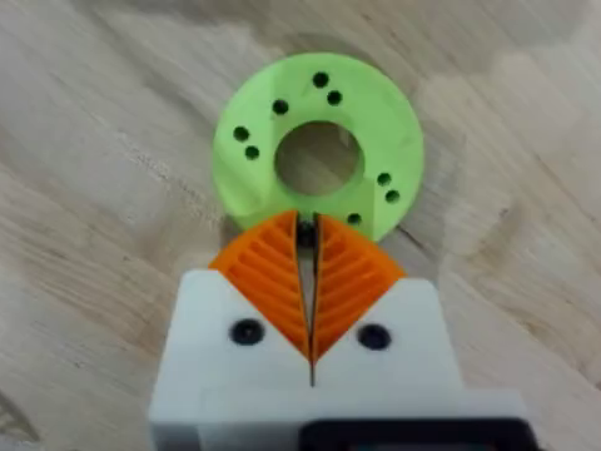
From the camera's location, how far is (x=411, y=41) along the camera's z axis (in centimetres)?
19.9

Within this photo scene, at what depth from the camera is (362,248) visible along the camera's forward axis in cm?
17.4

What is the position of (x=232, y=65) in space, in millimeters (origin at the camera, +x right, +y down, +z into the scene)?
(-30, -70, 199)

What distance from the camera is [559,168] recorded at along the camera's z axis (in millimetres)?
221

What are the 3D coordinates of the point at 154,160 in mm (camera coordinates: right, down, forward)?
(-67, -30, 211)

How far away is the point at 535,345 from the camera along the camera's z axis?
9.97 inches

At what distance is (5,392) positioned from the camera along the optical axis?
248mm

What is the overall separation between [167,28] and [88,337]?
0.159 m

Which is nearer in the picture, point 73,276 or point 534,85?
point 534,85

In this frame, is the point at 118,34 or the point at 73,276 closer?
the point at 118,34

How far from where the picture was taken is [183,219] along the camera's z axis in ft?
0.724

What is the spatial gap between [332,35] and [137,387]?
206 mm

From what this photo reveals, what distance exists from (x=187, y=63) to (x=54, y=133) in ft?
0.223

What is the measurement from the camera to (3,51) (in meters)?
0.193

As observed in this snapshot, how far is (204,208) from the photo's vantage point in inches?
8.64

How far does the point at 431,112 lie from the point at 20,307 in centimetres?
22.3

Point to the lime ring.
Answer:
(317, 140)
